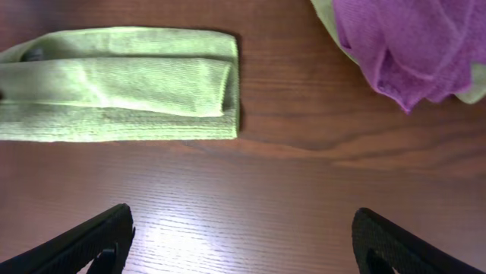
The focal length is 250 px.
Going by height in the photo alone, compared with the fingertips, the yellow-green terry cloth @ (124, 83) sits higher.
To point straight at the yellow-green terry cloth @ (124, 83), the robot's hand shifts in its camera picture up.
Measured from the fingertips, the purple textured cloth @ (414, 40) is 18.1 cm away.
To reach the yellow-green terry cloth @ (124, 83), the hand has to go left.
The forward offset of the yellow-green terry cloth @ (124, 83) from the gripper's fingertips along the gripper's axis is 19.1 cm.
